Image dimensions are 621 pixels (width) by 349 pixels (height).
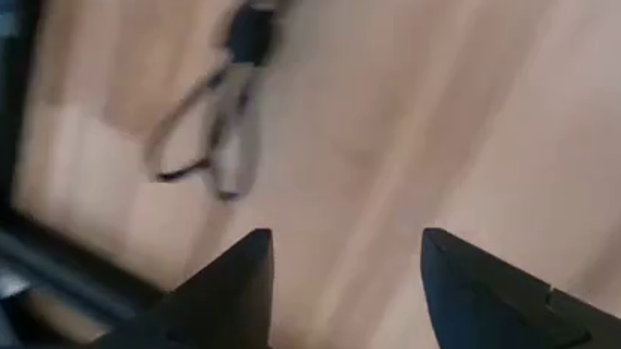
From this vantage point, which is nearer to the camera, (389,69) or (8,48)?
(389,69)

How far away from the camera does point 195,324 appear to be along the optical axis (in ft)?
0.210

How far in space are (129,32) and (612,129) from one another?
0.174m

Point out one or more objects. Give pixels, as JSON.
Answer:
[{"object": "black cable", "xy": [231, 81]}]

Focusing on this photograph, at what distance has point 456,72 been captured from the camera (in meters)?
0.157

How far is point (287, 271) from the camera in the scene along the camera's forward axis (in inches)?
7.69

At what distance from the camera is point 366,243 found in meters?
0.182

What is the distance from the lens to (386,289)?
184 millimetres

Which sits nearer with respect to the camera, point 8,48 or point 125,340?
point 125,340

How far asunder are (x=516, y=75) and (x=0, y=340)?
0.248 meters

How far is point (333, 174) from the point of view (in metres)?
0.179

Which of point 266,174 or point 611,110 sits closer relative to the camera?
point 611,110

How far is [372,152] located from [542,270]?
70 millimetres

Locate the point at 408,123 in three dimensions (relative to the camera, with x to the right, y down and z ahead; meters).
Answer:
(0.033, -0.017, 0.166)

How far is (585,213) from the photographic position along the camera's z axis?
0.157 metres

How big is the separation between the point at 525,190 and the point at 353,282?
7.1 cm

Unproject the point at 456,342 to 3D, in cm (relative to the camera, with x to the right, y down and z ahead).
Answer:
(2.6, 3.0, 8.8)

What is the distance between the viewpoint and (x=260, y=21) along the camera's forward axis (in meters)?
0.166
